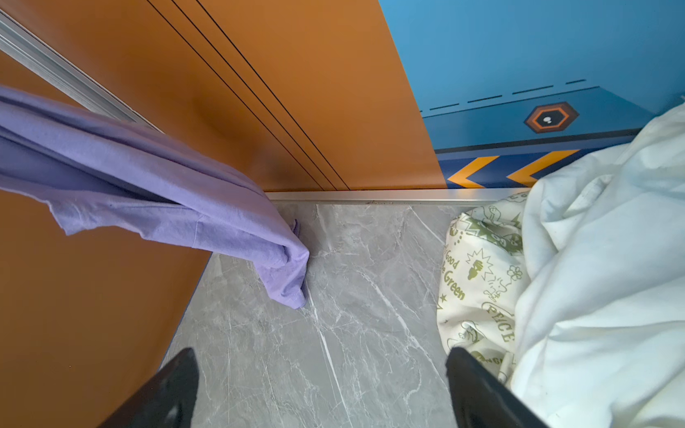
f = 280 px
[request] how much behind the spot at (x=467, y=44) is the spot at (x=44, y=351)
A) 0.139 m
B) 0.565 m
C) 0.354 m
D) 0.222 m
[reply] D
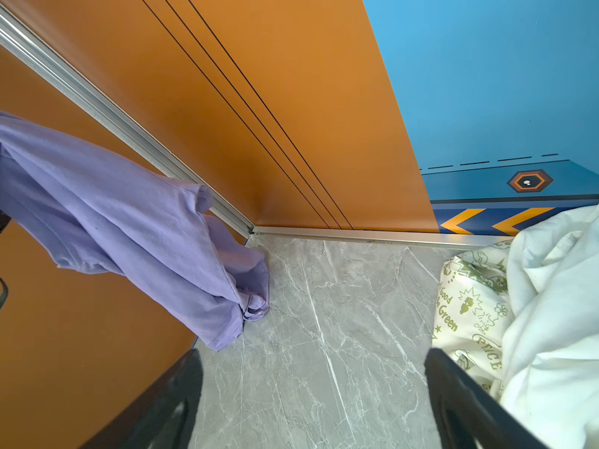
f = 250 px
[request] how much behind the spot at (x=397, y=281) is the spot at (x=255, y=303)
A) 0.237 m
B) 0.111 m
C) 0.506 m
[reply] B
